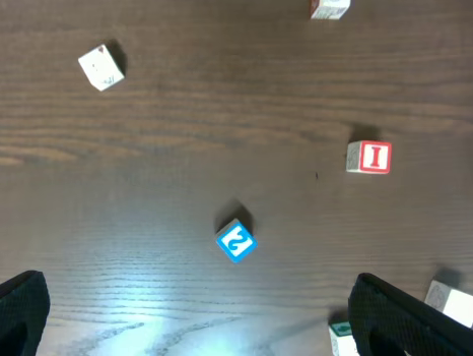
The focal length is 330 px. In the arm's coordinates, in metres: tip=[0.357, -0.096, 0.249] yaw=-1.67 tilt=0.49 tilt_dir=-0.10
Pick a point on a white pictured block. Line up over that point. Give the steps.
White pictured block: at (342, 341)
Spot straight below the gripper: (195, 213)
Gap right in the image ≈ 0.145 m
Gap up in the image ≈ -0.121 m
Image right, in the arm's axes = (cos(yaw), sin(yaw)) = (cos(-1.67), sin(-1.67)) = (-0.099, -0.995)
Image up, in the arm's axes = (-sin(yaw), cos(yaw)) = (0.995, -0.099)
Move = gap right × image right + gap up × image up = 0.145 × (-0.099, -0.995) + (-0.121) × (0.995, -0.099) = (-0.135, -0.132) m
Goal = tip + move = (0.357, -0.096) + (-0.135, -0.132) = (0.222, -0.228) m
Length of the move = √((-0.135)² + (-0.132)²) = 0.189 m
Lined up before moving (within 0.02 m)? 0.189 ≥ 0.02, so no
